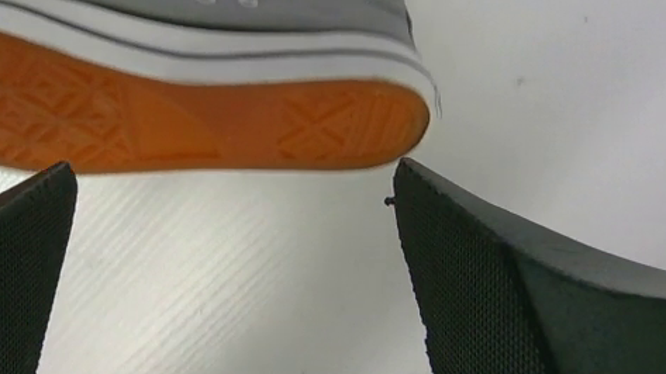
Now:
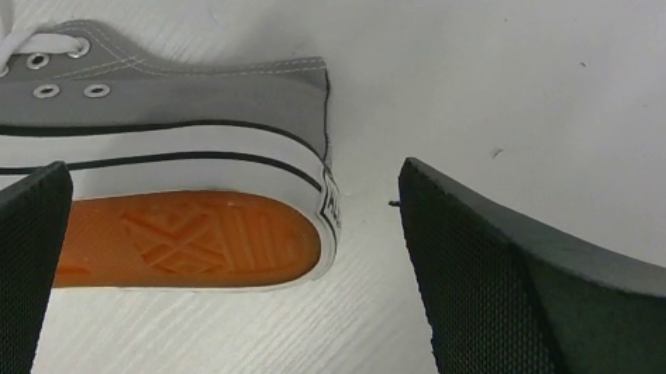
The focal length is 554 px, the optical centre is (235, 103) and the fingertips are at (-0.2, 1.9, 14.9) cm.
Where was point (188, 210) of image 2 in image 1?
[340, 97]
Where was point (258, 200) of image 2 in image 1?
[399, 90]
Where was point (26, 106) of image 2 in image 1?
[191, 8]
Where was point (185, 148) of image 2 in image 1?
[342, 48]
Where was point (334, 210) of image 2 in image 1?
[440, 104]
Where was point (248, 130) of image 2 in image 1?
[382, 38]
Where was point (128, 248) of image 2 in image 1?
[271, 130]
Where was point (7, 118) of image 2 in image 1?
[181, 17]
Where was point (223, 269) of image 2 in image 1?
[335, 153]
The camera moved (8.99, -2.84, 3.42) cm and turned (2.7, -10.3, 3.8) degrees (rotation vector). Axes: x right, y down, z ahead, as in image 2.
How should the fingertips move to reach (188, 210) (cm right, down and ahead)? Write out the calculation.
In image 1: (340, 97)
Lens distortion: small
Without the rotation = (340, 97) rotated by (-2.7, 10.3, -3.8) degrees = (448, 113)
Disparity in x = 448 - 188 = 260 px
Pixels from centre = 448 - 235 = 213 px
Depth = (focal length · move right - pixels from centre · move ahead) / disparity = (554 · 8.99 - 213 · 3.42) / 260 = (4980.46 - 728.46) / 260 = 4252 / 260 = 16.4 cm
Right of the camera = (x - centre x) · depth / focal length = (188 - 235) · 16.4 / 554 = -1.4 cm
Down from the camera = (y - centre y) · depth / focal length = (210 - 103) · 16.4 / 554 = 3.2 cm
From the fingertips = (right, down, depth) - fingertips = (-1.4, 3.2, 16.4) - (-0.2, 1.9, 14.9) = (-1.2, 1.3, 1.5) cm
If I closed now, would that point be between the fingertips? no
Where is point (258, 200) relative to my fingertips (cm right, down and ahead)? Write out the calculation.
In image 1: (399, 90)
Lens distortion: small
Without the rotation = (399, 90) rotated by (-2.7, 10.3, -3.8) degrees = (514, 101)
Disparity in x = 514 - 258 = 256 px
Pixels from centre = 514 - 235 = 279 px
Depth = (focal length · move right - pixels from centre · move ahead) / disparity = (554 · 8.99 - 279 · 3.42) / 256 = (4980.46 - 954.18) / 256 = 4026.28 / 256 = 15.7 cm
Right of the camera = (x - centre x) · depth / focal length = (258 - 235) · 15.7 / 554 = 0.7 cm
Down from the camera = (y - centre y) · depth / focal length = (200 - 103) · 15.7 / 554 = 2.7 cm
From the fingertips = (right, down, depth) - fingertips = (0.7, 2.7, 15.7) - (-0.2, 1.9, 14.9) = (0.9, 0.8, 0.8) cm
If I closed now, would that point be between the fingertips? maybe
